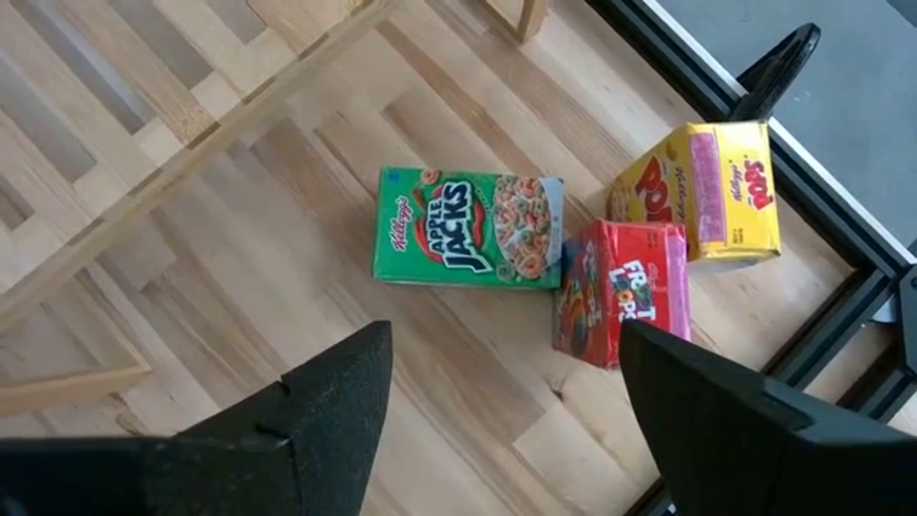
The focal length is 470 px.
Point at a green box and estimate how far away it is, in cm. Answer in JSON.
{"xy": [469, 224], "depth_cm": 30.0}
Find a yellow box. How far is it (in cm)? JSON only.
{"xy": [698, 184], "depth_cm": 22.9}
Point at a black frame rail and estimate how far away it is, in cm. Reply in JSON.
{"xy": [880, 284], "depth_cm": 33.0}
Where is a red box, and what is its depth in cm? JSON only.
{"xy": [622, 258], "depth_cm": 21.9}
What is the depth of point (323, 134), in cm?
34.9
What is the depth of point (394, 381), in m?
0.327
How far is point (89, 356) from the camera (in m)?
0.320
